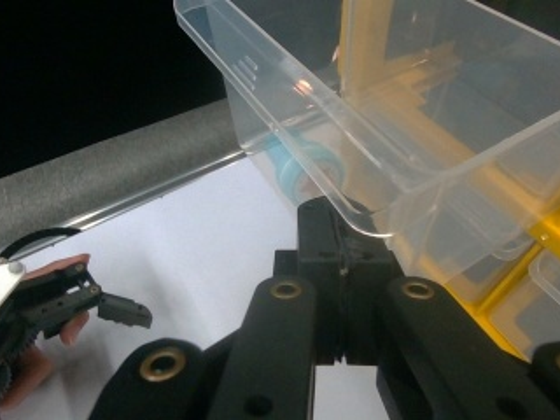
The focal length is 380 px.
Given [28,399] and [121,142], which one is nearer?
[28,399]

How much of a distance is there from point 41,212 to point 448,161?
1422 millimetres

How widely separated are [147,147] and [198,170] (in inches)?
8.10

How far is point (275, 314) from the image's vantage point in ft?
0.219

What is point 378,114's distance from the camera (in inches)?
8.56

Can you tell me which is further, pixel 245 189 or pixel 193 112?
pixel 193 112

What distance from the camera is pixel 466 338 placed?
0.196 ft

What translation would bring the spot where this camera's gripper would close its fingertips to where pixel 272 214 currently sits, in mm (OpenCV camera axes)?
(-21, -4, 319)

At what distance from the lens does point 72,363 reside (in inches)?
13.50

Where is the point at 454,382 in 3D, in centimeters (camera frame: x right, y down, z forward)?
(2.4, 2.4, 5.1)

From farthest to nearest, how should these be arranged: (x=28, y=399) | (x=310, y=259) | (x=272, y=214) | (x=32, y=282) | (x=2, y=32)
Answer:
(x=2, y=32)
(x=272, y=214)
(x=28, y=399)
(x=32, y=282)
(x=310, y=259)

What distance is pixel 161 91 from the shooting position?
1277 millimetres

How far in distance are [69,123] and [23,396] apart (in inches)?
43.96

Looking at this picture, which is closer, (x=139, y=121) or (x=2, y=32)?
(x=2, y=32)

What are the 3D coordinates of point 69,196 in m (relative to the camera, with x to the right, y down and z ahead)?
(-0.728, -0.046, 1.329)

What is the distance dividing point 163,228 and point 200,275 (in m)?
0.078

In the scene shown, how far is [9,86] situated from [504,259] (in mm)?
1255

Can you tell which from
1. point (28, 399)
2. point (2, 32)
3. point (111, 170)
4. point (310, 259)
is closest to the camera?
point (310, 259)

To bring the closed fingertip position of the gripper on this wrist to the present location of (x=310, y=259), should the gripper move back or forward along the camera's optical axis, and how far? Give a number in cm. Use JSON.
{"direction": "back", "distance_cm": 2.8}

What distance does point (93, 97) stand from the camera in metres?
1.182

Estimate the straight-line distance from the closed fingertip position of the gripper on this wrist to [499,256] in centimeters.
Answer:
11.3

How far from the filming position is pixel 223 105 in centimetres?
144.7

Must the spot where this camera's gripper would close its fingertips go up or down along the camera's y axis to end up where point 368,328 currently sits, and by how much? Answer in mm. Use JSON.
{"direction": "down", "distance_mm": 17}

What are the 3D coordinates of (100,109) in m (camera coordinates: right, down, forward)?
(-0.572, -0.322, 1.225)

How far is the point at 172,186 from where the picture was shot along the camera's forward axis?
1.366 metres

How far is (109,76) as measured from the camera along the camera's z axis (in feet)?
3.777

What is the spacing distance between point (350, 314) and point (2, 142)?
1.391 metres
